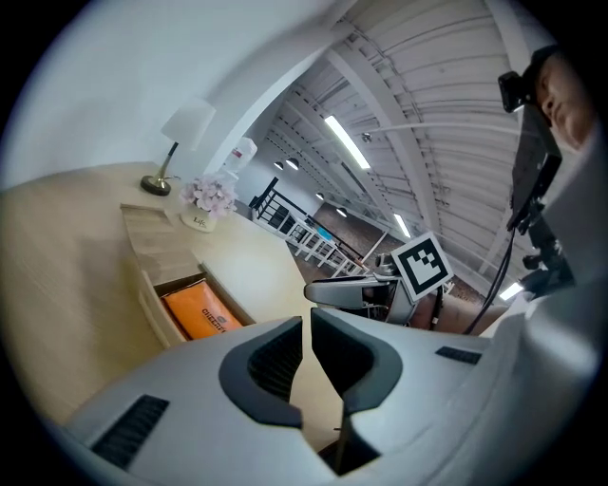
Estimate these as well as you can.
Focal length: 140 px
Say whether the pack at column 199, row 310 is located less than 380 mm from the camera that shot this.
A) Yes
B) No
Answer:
A
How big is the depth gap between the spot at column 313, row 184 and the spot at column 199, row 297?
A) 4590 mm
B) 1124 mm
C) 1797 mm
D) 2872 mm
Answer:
A
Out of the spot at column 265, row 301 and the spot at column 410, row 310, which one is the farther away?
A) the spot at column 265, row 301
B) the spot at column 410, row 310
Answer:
A
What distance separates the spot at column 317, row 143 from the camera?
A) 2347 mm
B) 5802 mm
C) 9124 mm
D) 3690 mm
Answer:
D
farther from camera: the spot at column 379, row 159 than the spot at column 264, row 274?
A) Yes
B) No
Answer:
A
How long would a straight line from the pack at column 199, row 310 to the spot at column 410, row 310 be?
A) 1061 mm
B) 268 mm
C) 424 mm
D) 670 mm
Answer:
B
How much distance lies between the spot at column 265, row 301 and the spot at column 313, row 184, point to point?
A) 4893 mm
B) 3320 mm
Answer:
A
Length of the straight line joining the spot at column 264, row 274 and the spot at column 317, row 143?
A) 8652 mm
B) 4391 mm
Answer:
B
